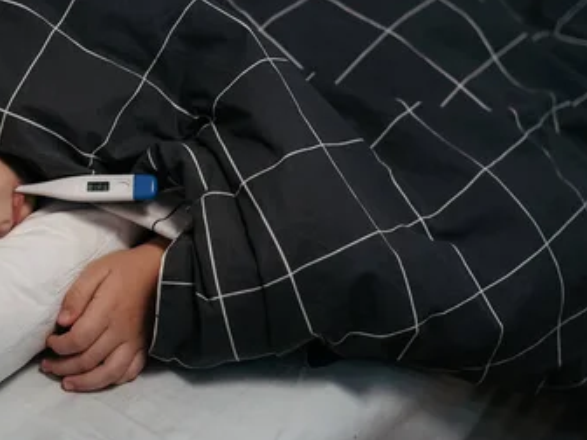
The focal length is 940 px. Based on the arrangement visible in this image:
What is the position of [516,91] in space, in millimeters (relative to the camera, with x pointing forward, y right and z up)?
(808, 188, 109)

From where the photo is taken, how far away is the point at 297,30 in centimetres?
82

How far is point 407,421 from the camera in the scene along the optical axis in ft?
2.59

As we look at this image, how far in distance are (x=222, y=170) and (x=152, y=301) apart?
116 millimetres

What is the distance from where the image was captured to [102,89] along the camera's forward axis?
29.3 inches

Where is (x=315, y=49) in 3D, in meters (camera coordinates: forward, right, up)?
(0.81, 0.02, 0.15)

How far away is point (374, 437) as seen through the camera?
749mm

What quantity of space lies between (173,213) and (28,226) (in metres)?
0.11

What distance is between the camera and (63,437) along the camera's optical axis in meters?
0.67

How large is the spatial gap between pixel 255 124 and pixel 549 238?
24 cm

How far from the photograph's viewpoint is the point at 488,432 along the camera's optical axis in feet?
2.96

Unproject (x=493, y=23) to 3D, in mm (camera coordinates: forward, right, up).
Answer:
(835, 175, 173)

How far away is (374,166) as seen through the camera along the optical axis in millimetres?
733

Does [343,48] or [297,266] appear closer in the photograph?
[297,266]

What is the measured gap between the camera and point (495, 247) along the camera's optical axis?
72 centimetres

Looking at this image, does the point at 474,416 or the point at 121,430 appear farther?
the point at 474,416

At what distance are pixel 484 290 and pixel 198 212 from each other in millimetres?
217

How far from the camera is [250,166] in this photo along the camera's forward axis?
2.31 feet

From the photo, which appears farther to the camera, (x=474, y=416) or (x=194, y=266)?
(x=474, y=416)

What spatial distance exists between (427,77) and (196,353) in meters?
0.30

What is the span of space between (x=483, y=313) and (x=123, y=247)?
0.29 m
